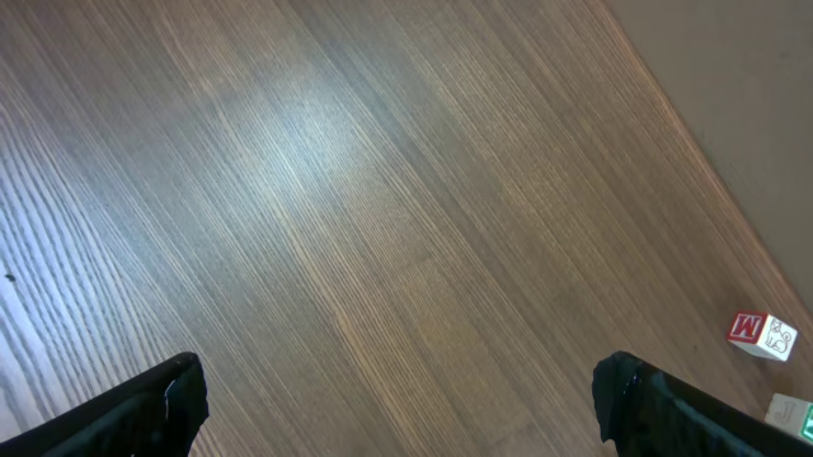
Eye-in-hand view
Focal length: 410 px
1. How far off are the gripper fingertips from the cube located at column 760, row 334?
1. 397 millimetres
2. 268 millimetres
1
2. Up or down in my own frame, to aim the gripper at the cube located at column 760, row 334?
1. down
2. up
1
